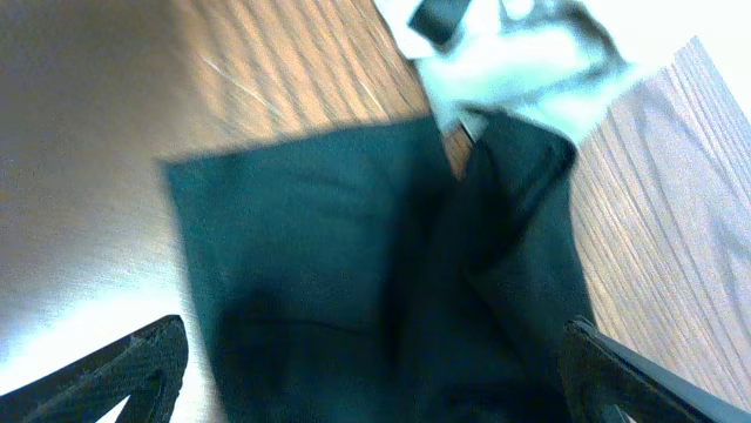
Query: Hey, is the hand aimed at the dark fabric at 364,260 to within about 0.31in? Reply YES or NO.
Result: NO
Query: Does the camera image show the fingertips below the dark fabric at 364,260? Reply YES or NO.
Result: YES
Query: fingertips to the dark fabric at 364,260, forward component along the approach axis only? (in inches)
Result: Approximately 2.8in
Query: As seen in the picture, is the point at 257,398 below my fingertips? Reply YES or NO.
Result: YES
